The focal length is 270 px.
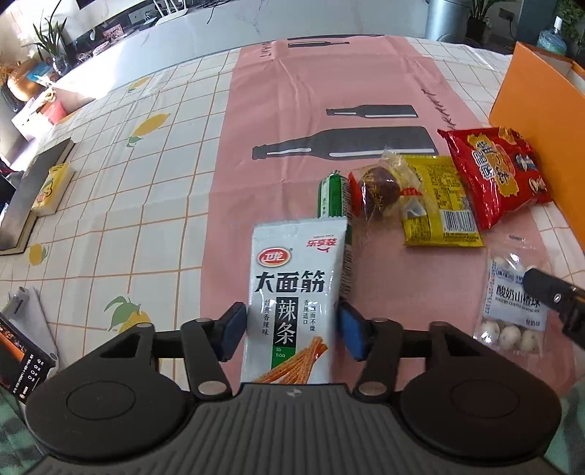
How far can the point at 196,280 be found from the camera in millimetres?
190

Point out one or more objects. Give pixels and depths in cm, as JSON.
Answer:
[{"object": "white packet", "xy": [293, 292], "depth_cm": 13.4}]

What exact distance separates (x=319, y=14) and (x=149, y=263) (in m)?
1.616

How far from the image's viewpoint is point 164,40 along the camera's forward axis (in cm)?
111.0

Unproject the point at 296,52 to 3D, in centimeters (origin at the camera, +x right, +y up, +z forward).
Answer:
(0.5, 29.1, 33.8)

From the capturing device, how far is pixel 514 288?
0.149m

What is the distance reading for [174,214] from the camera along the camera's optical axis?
0.221 m

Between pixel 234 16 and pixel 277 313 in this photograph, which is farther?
pixel 234 16

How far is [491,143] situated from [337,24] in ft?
5.057

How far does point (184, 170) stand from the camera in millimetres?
244

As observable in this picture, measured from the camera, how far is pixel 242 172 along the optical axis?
9.16 inches

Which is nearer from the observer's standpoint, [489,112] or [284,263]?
[284,263]

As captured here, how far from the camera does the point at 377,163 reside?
202 millimetres

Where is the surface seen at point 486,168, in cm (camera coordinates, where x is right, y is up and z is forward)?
(15.7, 6.2, 17.6)

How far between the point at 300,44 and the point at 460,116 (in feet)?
0.899

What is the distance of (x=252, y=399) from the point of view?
56mm

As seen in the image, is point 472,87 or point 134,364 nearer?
point 134,364

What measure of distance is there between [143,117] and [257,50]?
0.210 metres
